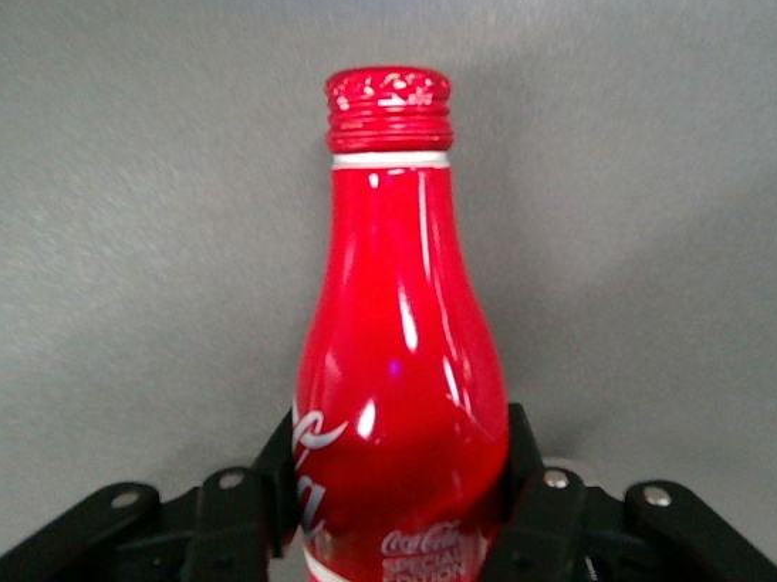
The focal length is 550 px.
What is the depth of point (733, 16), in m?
0.153
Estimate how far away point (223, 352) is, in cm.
15.9
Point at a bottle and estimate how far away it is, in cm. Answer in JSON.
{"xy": [398, 401], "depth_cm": 10.9}
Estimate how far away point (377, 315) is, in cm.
11.2
